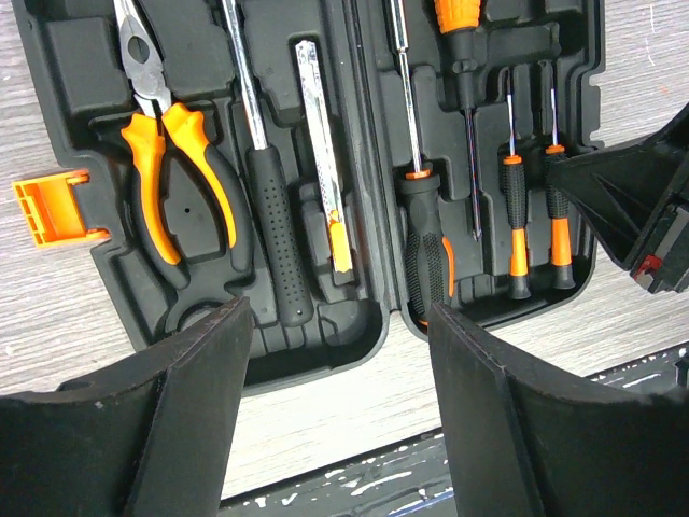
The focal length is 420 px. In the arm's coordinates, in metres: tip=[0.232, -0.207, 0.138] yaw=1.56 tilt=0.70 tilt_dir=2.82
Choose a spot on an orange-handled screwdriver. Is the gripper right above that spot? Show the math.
Orange-handled screwdriver: pixel (458, 37)
Where the gripper would land: (296, 252)
Error right in the image ≈ 0.089 m
Error up in the image ≈ 0.119 m
Image right, in the arm's axes = (cos(yaw), sin(yaw)) = (cos(1.56), sin(1.56)) = (0.011, 1.000)
Image up, in the arm's axes = (-sin(yaw), cos(yaw)) = (-1.000, 0.011)
Move = error right · image right + error up · image up = 0.089 · (0.011, 1.000) + 0.119 · (-1.000, 0.011) = (-0.118, 0.090) m
Target = tip + move = (0.232, -0.207) + (-0.118, 0.090) = (0.114, -0.117) m
Length of the move = √((-0.118)² + 0.090²) = 0.148 m
Lined up (within 0.02 m)? 0.148 ≥ 0.02, so no
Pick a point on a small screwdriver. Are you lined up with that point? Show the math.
Small screwdriver: pixel (515, 177)
Where the gripper would land: (296, 252)
Error right in the image ≈ 0.135 m
Error up in the image ≈ 0.043 m
Image right, in the arm's axes = (cos(yaw), sin(yaw)) = (cos(1.56), sin(1.56)) = (0.011, 1.000)
Image up, in the arm's axes = (-sin(yaw), cos(yaw)) = (-1.000, 0.011)
Move = error right · image right + error up · image up = 0.135 · (0.011, 1.000) + 0.043 · (-1.000, 0.011) = (-0.042, 0.135) m
Target = tip + move = (0.232, -0.207) + (-0.042, 0.135) = (0.190, -0.072) m
Length of the move = √((-0.042)² + 0.135²) = 0.141 m
Lined up (within 0.02 m)? 0.141 ≥ 0.02, so no
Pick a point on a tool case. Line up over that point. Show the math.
Tool case: pixel (522, 37)
Where the gripper would land: (296, 252)
Error right in the image ≈ 0.141 m
Error up in the image ≈ 0.128 m
Image right, in the arm's axes = (cos(yaw), sin(yaw)) = (cos(1.56), sin(1.56)) = (0.011, 1.000)
Image up, in the arm's axes = (-sin(yaw), cos(yaw)) = (-1.000, 0.011)
Move = error right · image right + error up · image up = 0.141 · (0.011, 1.000) + 0.128 · (-1.000, 0.011) = (-0.126, 0.142) m
Target = tip + move = (0.232, -0.207) + (-0.126, 0.142) = (0.106, -0.065) m
Length of the move = √((-0.126)² + 0.142²) = 0.190 m
Lined up before the move (within 0.02 m)? 0.190 ≥ 0.02, so no
